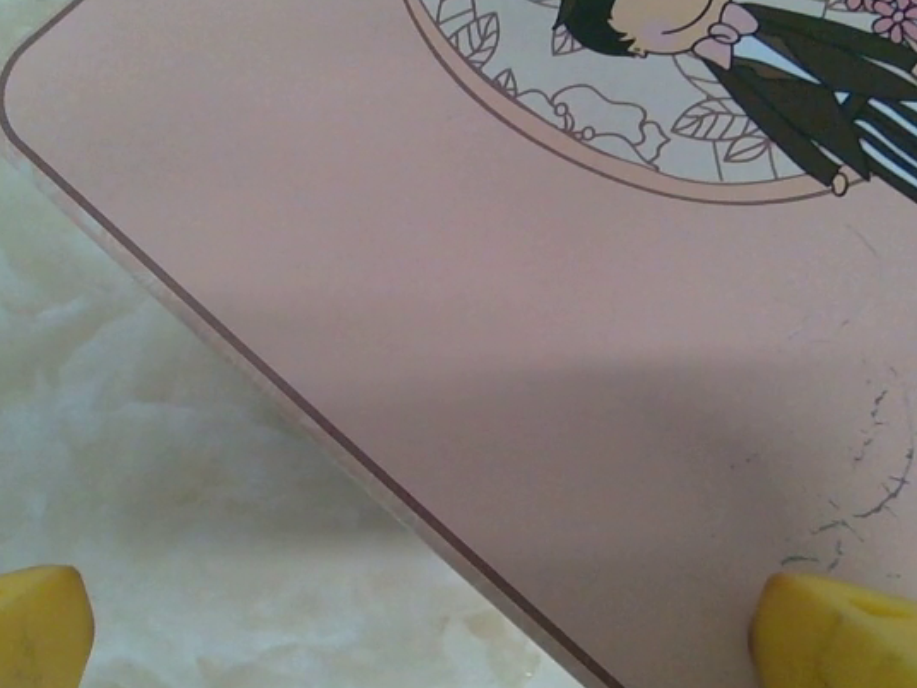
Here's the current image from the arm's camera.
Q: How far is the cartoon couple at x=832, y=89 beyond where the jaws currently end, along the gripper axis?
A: 4.8 cm
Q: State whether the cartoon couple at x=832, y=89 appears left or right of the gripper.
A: right
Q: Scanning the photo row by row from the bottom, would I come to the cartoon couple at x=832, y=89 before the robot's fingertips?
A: no
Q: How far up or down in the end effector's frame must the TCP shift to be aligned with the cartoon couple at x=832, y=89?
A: up by 6.4 cm
